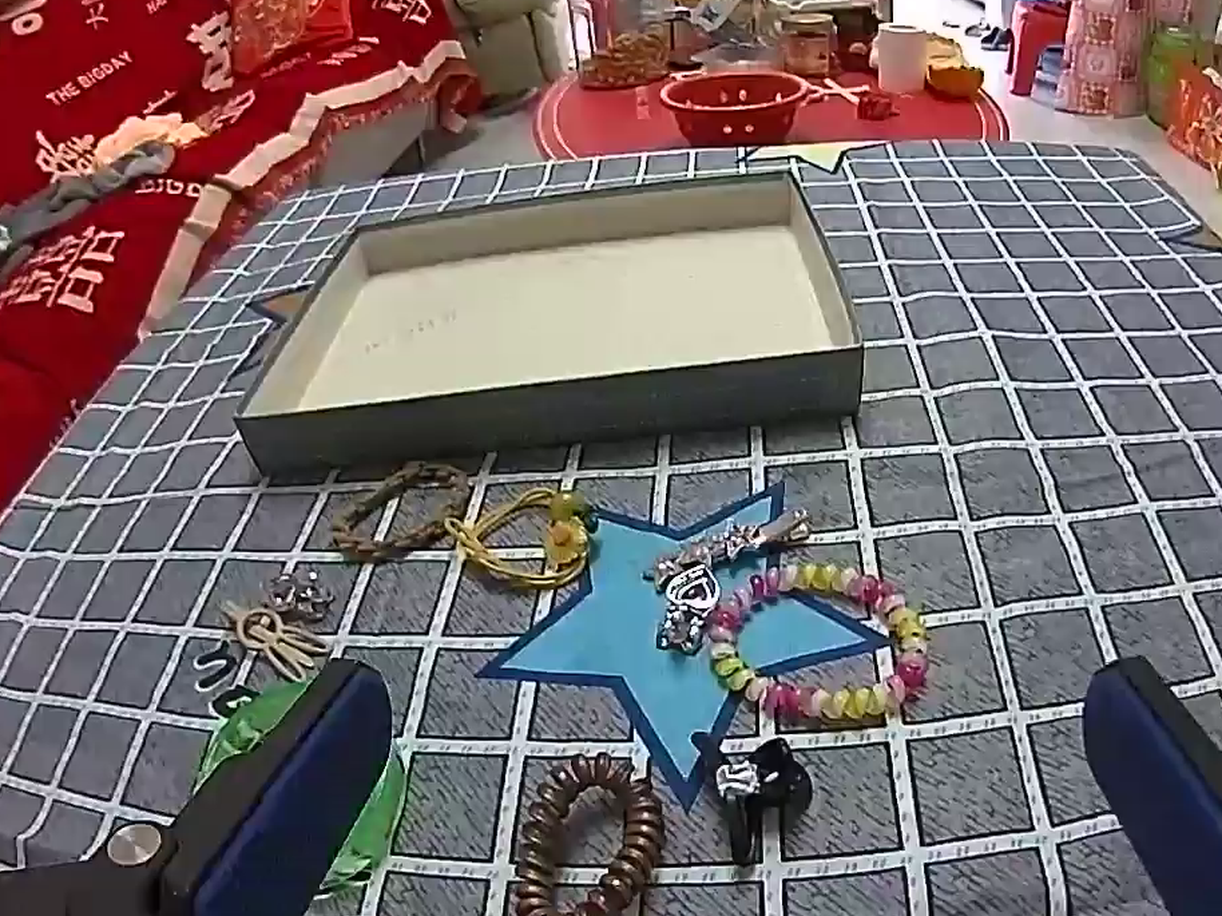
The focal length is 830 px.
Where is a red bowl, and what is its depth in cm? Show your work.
Position in the image: (722, 114)
Endpoints: (670, 110), (799, 105)
Apparent size = sqrt((799 - 670)^2 + (110 - 105)^2) = 129 px
True size: about 14.8 cm
Distance = focal length * true size / apparent size = 830 * 14.8 / 129 = 95.2 cm
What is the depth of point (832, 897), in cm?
19.8
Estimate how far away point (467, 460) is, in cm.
35.4
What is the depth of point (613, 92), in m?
1.240
